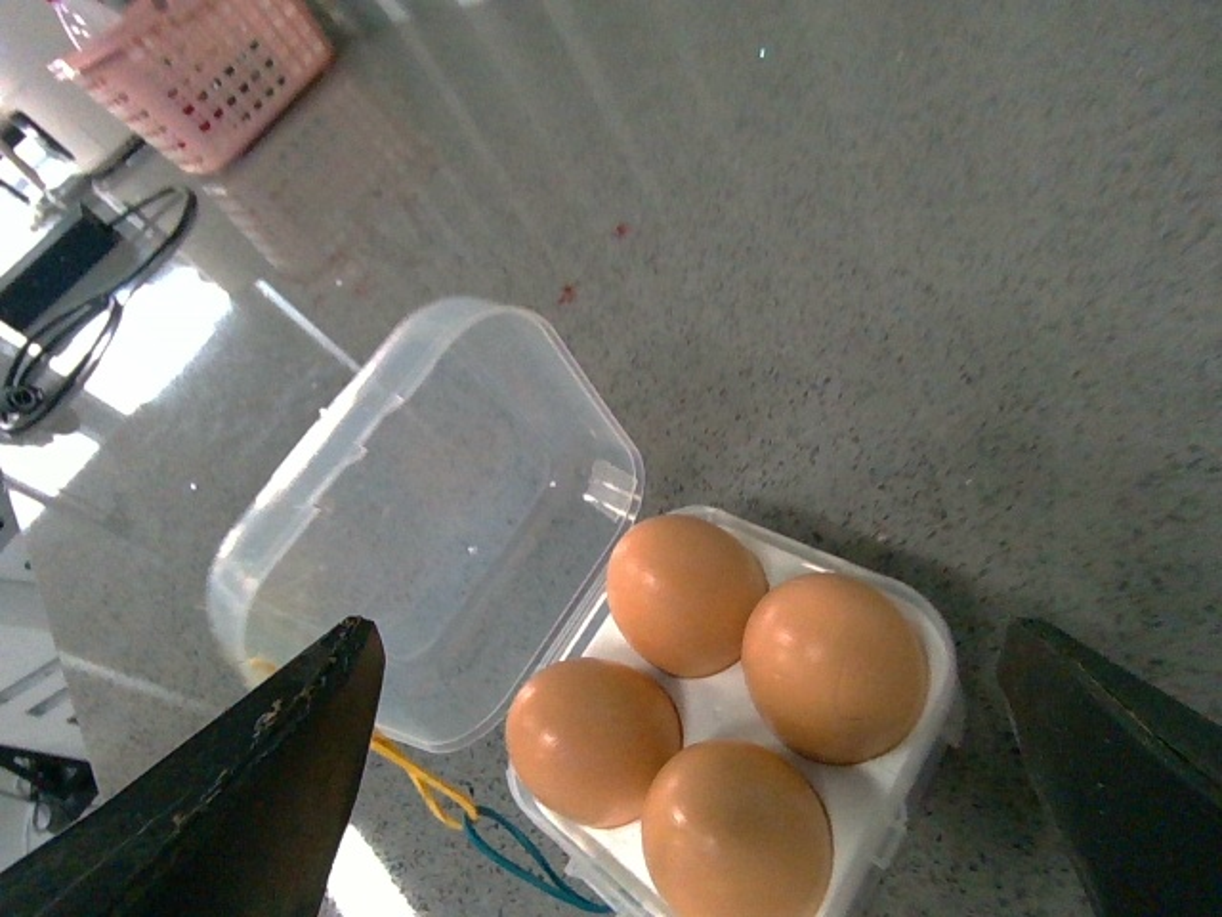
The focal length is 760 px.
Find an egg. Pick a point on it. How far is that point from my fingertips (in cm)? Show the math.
Where the fingertips would meet: at (672, 638), depth ≈ 10.0 cm
Egg: at (592, 726), depth ≈ 18.7 cm
Forward = object depth − fingertip depth = 18.7 − 10.0 = 8.7 cm
Right of the fingertips ≈ -1.3 cm
Down from the fingertips ≈ 4.1 cm
Straight-line distance = √(forward² + right² + down²) = √(8.7² + (-1.3)² + 4.1²) = 9.7 cm
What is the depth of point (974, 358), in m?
0.25
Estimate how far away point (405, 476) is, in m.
0.18
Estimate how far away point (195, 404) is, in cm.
56.7
